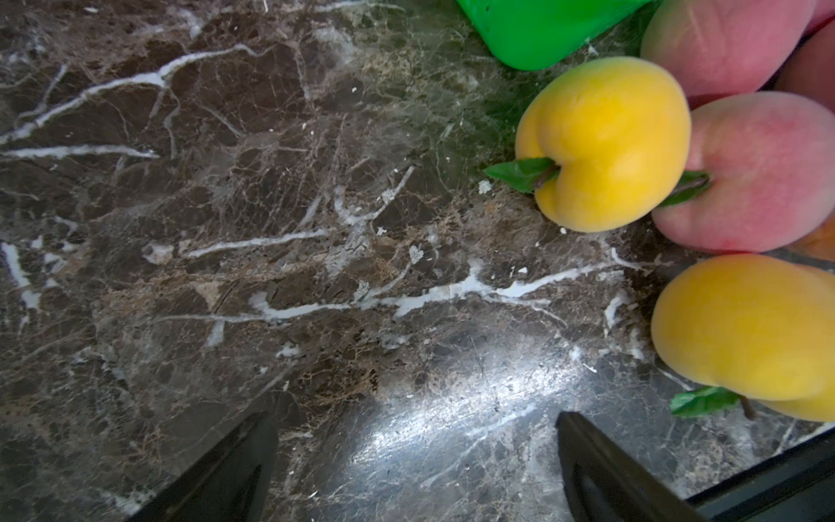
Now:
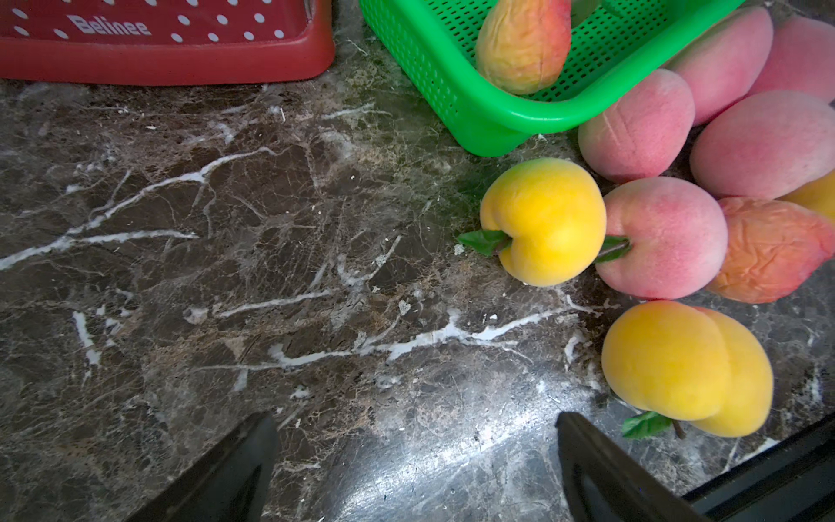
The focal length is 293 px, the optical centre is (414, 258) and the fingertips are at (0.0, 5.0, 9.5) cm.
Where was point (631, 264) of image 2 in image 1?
[708, 207]
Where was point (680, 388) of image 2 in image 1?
[771, 361]
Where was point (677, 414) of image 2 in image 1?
[760, 392]
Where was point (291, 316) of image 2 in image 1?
[277, 259]
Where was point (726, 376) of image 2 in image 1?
out of view
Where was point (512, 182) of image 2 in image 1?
[571, 86]
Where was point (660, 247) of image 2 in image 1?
[759, 182]
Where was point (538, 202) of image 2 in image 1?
[608, 111]
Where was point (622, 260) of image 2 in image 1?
[695, 202]
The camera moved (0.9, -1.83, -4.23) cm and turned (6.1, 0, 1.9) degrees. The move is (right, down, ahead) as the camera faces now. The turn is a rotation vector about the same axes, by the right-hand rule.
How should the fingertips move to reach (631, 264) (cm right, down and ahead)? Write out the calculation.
In image 1: (708, 207)
Lens distortion: small
Without the rotation = (708, 207) rotated by (-6.1, 0, -1.9) degrees = (702, 229)
Shift in x = 702 - 631 = 71 px
Pixels from centre = 702 - 414 = 288 px
Depth = (focal length * move right - pixels from centre * move ahead) / shift = (293 * 0.9 - 288 * (-4.23)) / 71 = (263.7 - (-1218.24)) / 71 = 1481.94 / 71 = 20.9 cm
Right of the camera = (x - centre x) * depth / focal length = (631 - 414) * 20.9 / 293 = 15.5 cm
Down from the camera = (y - centre y) * depth / focal length = (264 - 258) * 20.9 / 293 = 0.4 cm
Offset = (right, down, depth) - fingertips = (15.5, 0.4, 20.9) - (0.0, 5.0, 9.5) = (15.5, -4.6, 11.4) cm
Would the fingertips close on that exact spot? no
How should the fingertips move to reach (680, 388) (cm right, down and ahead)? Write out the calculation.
In image 1: (771, 361)
Lens distortion: small
Without the rotation = (771, 361) rotated by (-6.1, 0, -1.9) degrees = (790, 385)
Shift in x = 790 - 680 = 110 px
Pixels from centre = 790 - 414 = 376 px
Depth = (focal length * move right - pixels from centre * move ahead) / shift = (293 * 0.9 - 376 * (-4.23)) / 110 = (263.7 - (-1590.48)) / 110 = 1854.18 / 110 = 16.9 cm
Right of the camera ~ 15.4 cm
Down from the camera ~ 7.0 cm
Offset = (right, down, depth) - fingertips = (15.4, 7.0, 16.9) - (0.0, 5.0, 9.5) = (15.4, 2.0, 7.4) cm
Would the fingertips close on that exact spot? no
